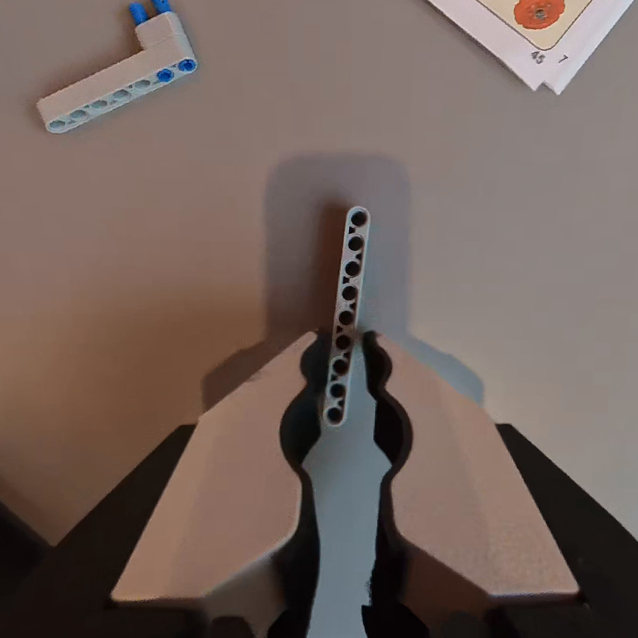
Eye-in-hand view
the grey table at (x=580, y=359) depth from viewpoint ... 14.8 centimeters.
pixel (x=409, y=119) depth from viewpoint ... 16.1 centimeters.
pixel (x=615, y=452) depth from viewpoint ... 14.4 centimeters.
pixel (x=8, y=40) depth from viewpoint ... 18.1 centimeters.
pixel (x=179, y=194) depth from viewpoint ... 17.0 centimeters.
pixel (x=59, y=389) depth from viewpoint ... 17.1 centimeters.
